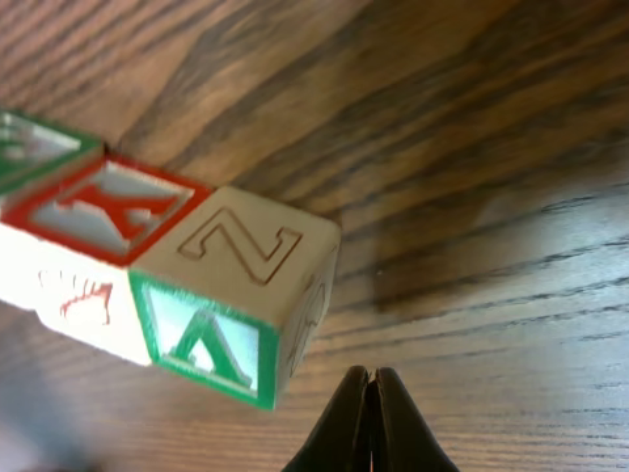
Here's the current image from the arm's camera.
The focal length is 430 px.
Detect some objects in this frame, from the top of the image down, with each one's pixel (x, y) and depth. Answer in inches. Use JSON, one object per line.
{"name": "wooden alphabet block", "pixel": [92, 224], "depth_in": 3.4}
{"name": "wooden alphabet block", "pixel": [232, 298], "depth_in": 3.0}

